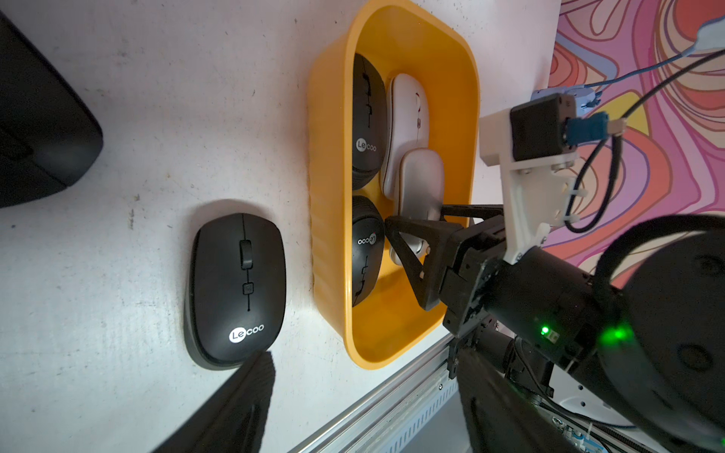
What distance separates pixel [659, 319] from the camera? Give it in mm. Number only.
89

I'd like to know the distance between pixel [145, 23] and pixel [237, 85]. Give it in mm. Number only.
46

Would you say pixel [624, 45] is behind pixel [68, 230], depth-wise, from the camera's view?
Yep

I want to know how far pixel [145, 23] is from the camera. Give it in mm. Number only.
126

